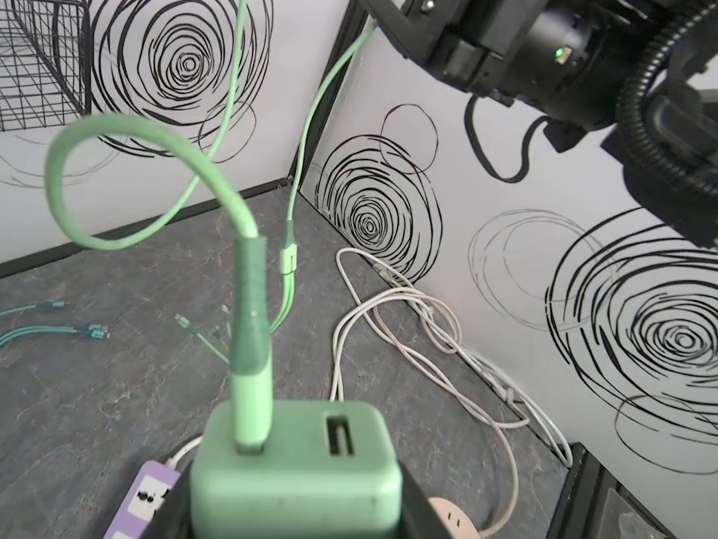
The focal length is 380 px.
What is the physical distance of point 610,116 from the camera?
0.256m

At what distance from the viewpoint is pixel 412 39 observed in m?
0.209

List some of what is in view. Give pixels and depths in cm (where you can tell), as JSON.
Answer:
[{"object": "green cable", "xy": [251, 291]}, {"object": "plug", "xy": [295, 478], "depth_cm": 6.8}]

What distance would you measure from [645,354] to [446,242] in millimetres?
317

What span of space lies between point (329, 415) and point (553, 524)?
0.658m

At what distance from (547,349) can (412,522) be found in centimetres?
69.3

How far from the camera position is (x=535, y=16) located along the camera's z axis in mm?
190

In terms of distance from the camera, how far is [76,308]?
45.5cm

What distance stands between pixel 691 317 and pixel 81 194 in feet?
2.809

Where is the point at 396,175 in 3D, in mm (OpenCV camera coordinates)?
(66, -173, 752)

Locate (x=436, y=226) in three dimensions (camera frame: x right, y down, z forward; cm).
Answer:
(13.9, -7.6, 74.1)

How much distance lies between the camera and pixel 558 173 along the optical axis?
59.9 centimetres

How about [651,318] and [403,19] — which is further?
[651,318]

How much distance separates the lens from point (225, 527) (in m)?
0.066

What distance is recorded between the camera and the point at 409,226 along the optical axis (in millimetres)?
773

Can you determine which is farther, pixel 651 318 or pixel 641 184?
pixel 651 318

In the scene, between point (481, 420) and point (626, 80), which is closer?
point (626, 80)

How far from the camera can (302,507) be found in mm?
67
